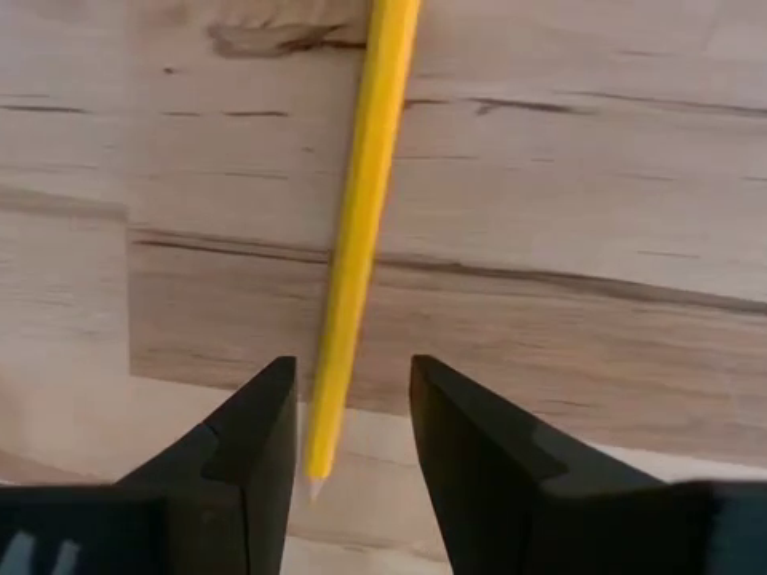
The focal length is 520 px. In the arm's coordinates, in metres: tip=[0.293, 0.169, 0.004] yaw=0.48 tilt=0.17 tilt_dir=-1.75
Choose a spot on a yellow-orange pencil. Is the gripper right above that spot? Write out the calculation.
Yellow-orange pencil: at (360, 240)
Going straight down, the gripper lands at: (363, 344)
Gap right in the image ≈ -0.002 m
Gap up in the image ≈ 0.026 m
Image right, in the arm's axes = (cos(yaw), sin(yaw)) = (cos(0.48), sin(0.48)) = (0.887, 0.462)
Image up, in the arm's axes = (-sin(yaw), cos(yaw)) = (-0.462, 0.887)
Move = gap right · image right + gap up · image up = -0.002 · (0.887, 0.462) + 0.026 · (-0.462, 0.887) = (-0.014, 0.022) m
Target = tip + move = (0.293, 0.169) + (-0.014, 0.022) = (0.279, 0.191) m
Length of the move = √((-0.014)² + 0.022²) = 0.026 m
Lined up (within 0.02 m)? 0.026 ≥ 0.02, so no
